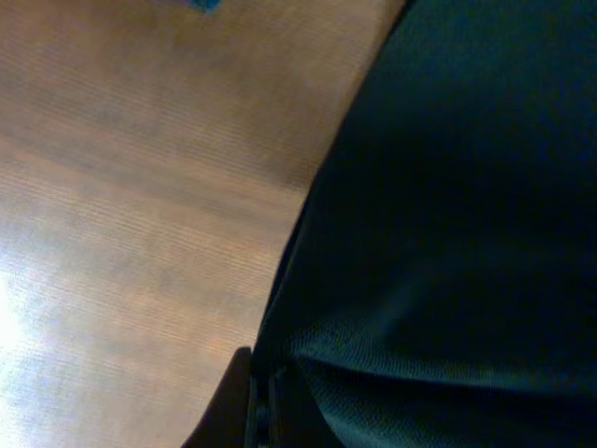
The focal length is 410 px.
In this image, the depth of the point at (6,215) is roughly 206 mm.
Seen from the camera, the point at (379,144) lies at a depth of 213 mm.
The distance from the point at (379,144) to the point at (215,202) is 91 mm.
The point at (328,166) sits 214 mm from the camera.
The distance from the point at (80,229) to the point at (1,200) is 44 mm.
